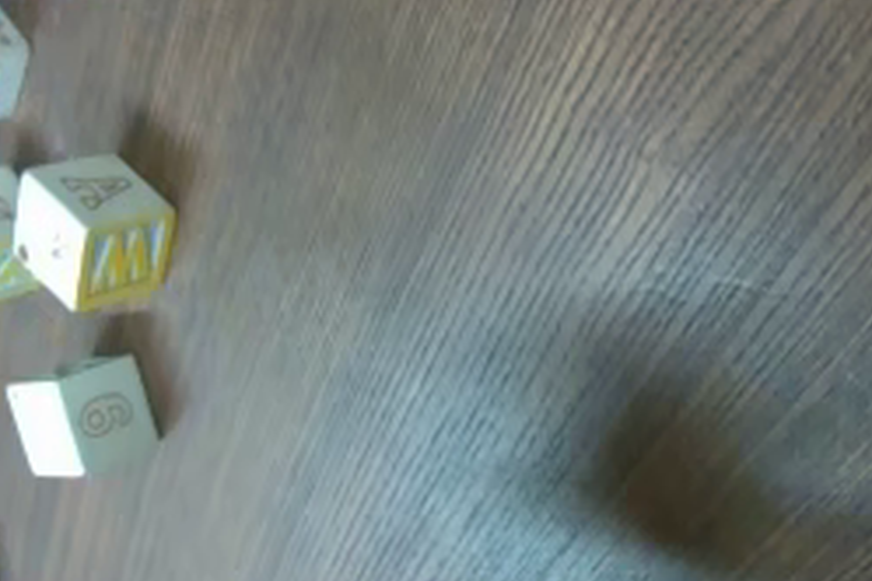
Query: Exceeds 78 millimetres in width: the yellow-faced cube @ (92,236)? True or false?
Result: False
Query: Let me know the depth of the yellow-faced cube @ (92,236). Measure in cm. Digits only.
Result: 30.5
